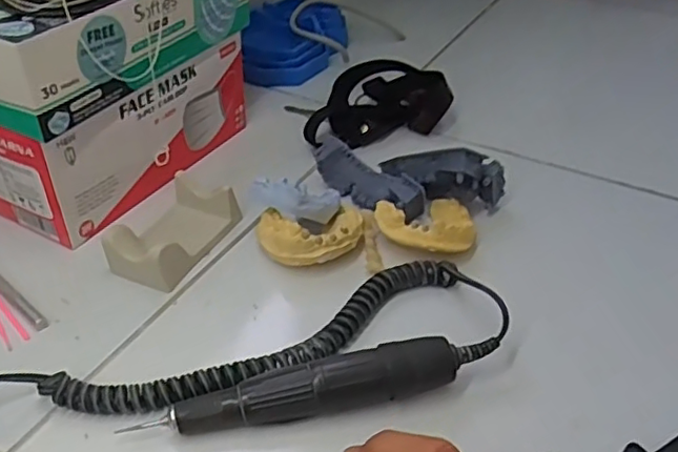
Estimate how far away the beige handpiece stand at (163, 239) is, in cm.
43.6
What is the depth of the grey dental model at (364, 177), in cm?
47.5
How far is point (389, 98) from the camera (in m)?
0.56
